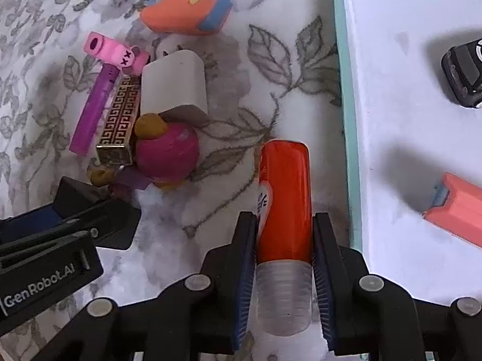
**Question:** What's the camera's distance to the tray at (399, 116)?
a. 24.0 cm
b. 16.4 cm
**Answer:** b

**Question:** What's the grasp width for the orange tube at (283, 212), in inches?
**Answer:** 0.7 in

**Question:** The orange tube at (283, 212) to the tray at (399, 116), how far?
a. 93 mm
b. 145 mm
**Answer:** a

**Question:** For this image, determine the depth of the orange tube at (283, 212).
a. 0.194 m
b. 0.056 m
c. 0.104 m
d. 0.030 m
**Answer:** c

